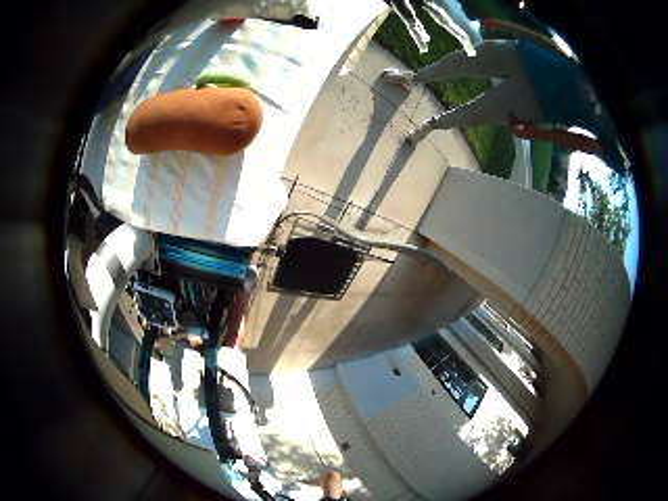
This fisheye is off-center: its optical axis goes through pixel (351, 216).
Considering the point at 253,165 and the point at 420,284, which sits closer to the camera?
the point at 253,165

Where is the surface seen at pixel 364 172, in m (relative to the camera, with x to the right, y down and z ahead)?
(0.115, -0.403, 1.047)

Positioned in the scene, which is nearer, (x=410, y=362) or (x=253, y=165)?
(x=253, y=165)

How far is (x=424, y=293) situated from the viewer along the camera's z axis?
2.34 metres

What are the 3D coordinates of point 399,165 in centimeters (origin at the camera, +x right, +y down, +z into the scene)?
(40.9, -50.5, 114.4)

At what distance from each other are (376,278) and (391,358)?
298.4cm

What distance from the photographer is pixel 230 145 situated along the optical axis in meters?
0.13

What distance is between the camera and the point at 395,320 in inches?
92.32

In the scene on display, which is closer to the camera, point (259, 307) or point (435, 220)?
point (259, 307)

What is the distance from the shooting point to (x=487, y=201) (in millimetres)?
1017

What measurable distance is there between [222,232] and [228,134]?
0.16 m

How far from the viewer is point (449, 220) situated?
1.28 meters

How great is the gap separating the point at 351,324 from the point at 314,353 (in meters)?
0.77

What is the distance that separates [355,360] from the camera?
260.2cm

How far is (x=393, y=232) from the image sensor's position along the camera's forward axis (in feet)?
4.63

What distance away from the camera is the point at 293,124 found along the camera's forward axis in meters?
0.19

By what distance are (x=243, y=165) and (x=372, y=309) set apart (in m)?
2.06

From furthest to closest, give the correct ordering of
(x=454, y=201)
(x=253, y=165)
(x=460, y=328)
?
1. (x=460, y=328)
2. (x=454, y=201)
3. (x=253, y=165)

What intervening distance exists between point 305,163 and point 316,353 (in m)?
2.39

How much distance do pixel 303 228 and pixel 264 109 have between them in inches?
18.28

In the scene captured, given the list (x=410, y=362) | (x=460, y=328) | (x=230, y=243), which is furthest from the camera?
(x=460, y=328)

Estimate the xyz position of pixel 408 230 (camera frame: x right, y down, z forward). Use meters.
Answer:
(0.593, 0.005, 1.482)

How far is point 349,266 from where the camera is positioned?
739mm
